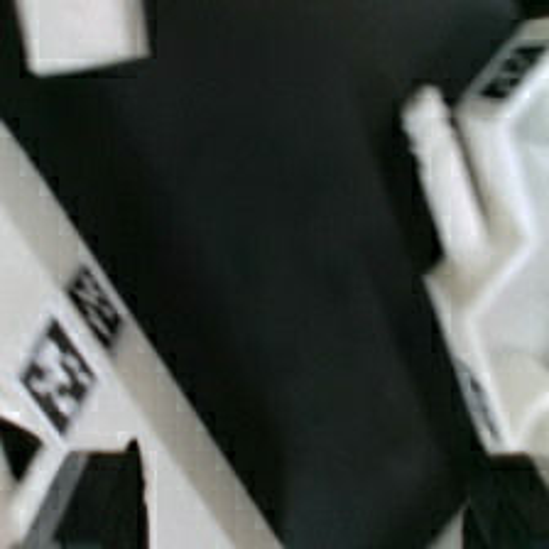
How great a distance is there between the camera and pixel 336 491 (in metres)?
0.196

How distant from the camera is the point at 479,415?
18.3 centimetres

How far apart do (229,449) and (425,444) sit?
0.323 ft

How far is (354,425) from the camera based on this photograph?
0.191m

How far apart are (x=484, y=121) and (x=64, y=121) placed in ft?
0.546

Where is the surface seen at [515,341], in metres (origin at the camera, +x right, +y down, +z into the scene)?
(0.115, 0.020, 0.188)

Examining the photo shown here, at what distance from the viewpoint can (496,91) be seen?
0.156 m

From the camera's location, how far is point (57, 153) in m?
0.158

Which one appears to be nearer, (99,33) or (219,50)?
(99,33)

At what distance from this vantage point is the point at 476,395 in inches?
6.87

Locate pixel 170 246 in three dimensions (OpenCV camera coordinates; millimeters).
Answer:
(-47, -6, 168)

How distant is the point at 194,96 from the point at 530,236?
0.137 m

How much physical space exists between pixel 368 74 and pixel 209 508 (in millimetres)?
123

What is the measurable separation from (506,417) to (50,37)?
0.640 ft

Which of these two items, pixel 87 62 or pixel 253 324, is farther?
pixel 253 324

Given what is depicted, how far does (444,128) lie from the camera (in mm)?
154

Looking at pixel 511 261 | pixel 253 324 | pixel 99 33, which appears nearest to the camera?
pixel 99 33

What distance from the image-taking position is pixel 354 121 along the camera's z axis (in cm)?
16.8

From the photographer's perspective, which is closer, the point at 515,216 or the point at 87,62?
the point at 87,62

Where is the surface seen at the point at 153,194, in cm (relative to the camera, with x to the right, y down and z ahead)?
(-5.3, -1.8, 16.4)

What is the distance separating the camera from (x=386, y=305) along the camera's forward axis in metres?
0.182

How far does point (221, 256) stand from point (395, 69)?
3.45 inches

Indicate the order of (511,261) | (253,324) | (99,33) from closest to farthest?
(99,33) < (511,261) < (253,324)
